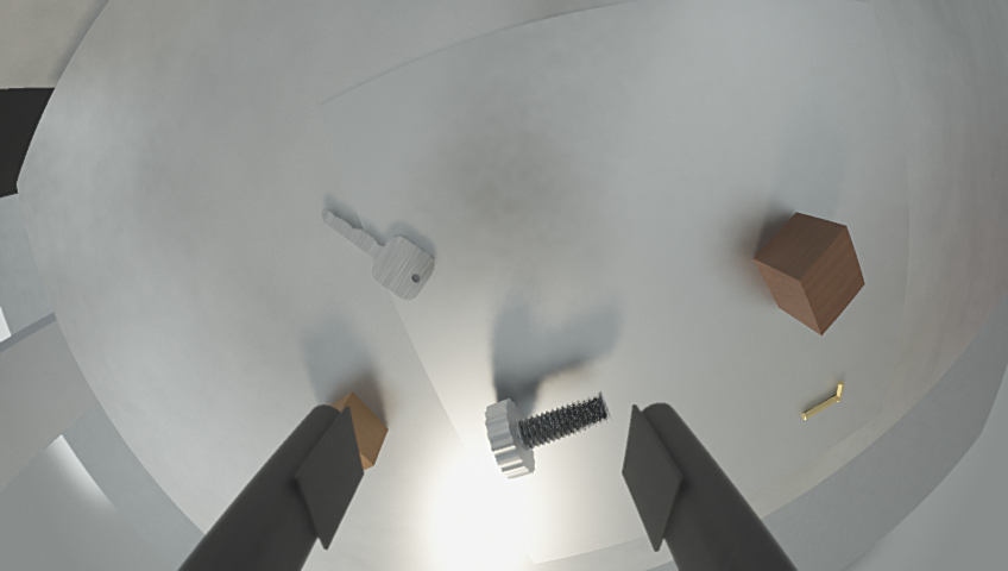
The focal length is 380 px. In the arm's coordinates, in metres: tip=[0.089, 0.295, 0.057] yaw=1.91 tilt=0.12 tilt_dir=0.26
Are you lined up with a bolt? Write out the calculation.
Bolt: pixel (535, 431)
Going straight down, the gripper lands at: (496, 323)
Gap right in the image ≈ 0.017 m
Gap up in the image ≈ -0.043 m
Image right, in the arm's axes = (cos(yaw), sin(yaw)) = (cos(1.91), sin(1.91)) = (-0.333, 0.943)
Image up, in the arm's axes = (-sin(yaw), cos(yaw)) = (-0.943, -0.333)
Move = gap right * image right + gap up * image up = 0.017 * (-0.333, 0.943) + (-0.043) * (-0.943, -0.333) = (0.035, 0.030) m
Goal = tip + move = (0.089, 0.295) + (0.035, 0.030) = (0.124, 0.325) m
Distance to move = sqrt(0.035^2 + 0.030^2) = 0.046 m
Lined up (within 0.02 m)? 0.046 >= 0.02, so no
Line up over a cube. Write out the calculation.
Cube: pixel (811, 270)
Going straight down, the gripper lands at: (496, 323)
Gap right in the image ≈ 0.135 m
Gap up in the image ≈ 0.035 m
Image right, in the arm's axes = (cos(yaw), sin(yaw)) = (cos(1.91), sin(1.91)) = (-0.333, 0.943)
Image up, in the arm's axes = (-sin(yaw), cos(yaw)) = (-0.943, -0.333)
Move = gap right * image right + gap up * image up = 0.135 * (-0.333, 0.943) + 0.035 * (-0.943, -0.333) = (-0.078, 0.116) m
Goal = tip + move = (0.089, 0.295) + (-0.078, 0.116) = (0.011, 0.411) m
Distance to move = sqrt((-0.078)^2 + 0.116^2) = 0.140 m
Lined up to begin with (within 0.02 m)? 0.140 >= 0.02, so no
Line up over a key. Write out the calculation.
Key: pixel (389, 257)
Going straight down, the gripper lands at: (496, 323)
Gap right in the image ≈ -0.046 m
Gap up in the image ≈ 0.033 m
Image right, in the arm's axes = (cos(yaw), sin(yaw)) = (cos(1.91), sin(1.91)) = (-0.333, 0.943)
Image up, in the arm's axes = (-sin(yaw), cos(yaw)) = (-0.943, -0.333)
Move = gap right * image right + gap up * image up = -0.046 * (-0.333, 0.943) + 0.033 * (-0.943, -0.333) = (-0.016, -0.054) m
Goal = tip + move = (0.089, 0.295) + (-0.016, -0.054) = (0.073, 0.241) m
Distance to move = sqrt((-0.016)^2 + (-0.054)^2) = 0.056 m
Lined up to begin with (within 0.02 m)? 0.056 >= 0.02, so no
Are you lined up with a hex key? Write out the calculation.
Hex key: pixel (825, 402)
Going straight down, the gripper lands at: (496, 323)
Gap right in the image ≈ 0.228 m
Gap up in the image ≈ -0.072 m
Image right, in the arm's axes = (cos(yaw), sin(yaw)) = (cos(1.91), sin(1.91)) = (-0.333, 0.943)
Image up, in the arm's axes = (-sin(yaw), cos(yaw)) = (-0.943, -0.333)
Move = gap right * image right + gap up * image up = 0.228 * (-0.333, 0.943) + (-0.072) * (-0.943, -0.333) = (-0.008, 0.239) m
Goal = tip + move = (0.089, 0.295) + (-0.008, 0.239) = (0.081, 0.534) m
Distance to move = sqrt((-0.008)^2 + 0.239^2) = 0.239 m
Lined up (within 0.02 m)? 0.239 >= 0.02, so no
